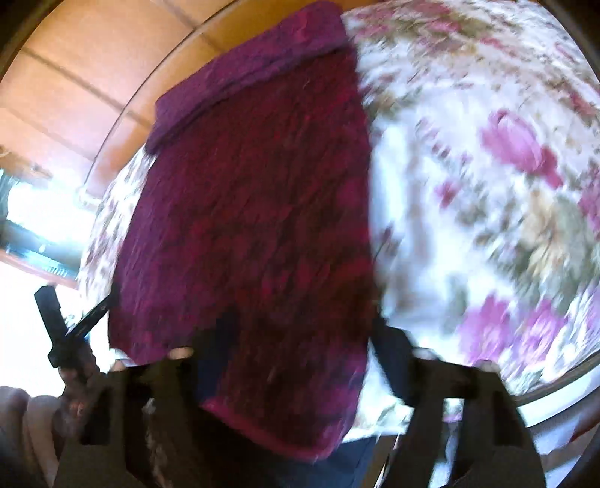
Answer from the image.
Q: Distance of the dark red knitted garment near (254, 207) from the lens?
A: 17.9 centimetres, roughly.
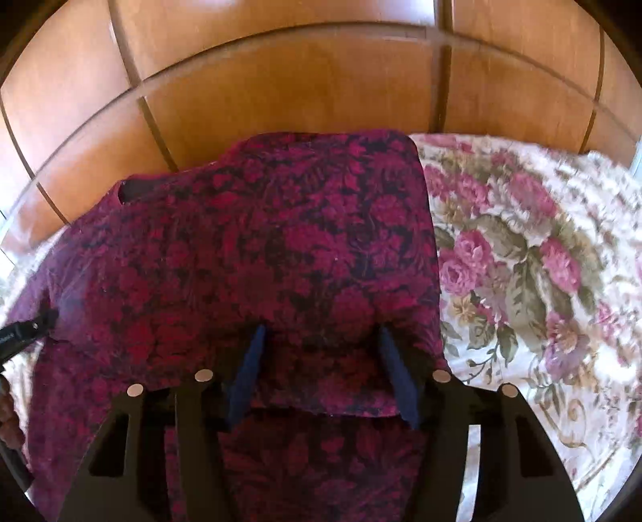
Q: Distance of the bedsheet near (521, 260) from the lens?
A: 14.7 centimetres, roughly.
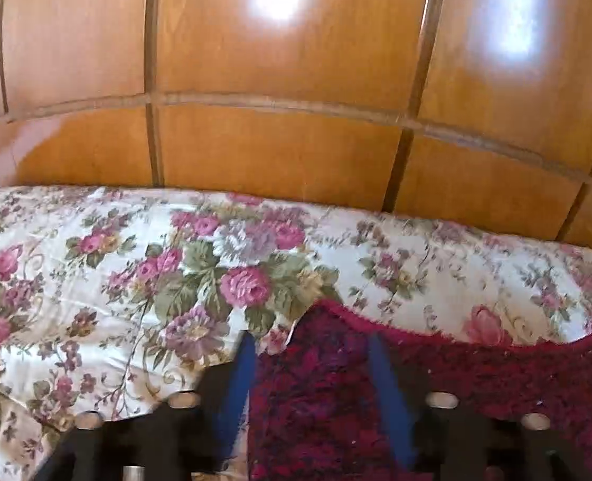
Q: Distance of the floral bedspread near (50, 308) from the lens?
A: 27.5 centimetres, roughly.
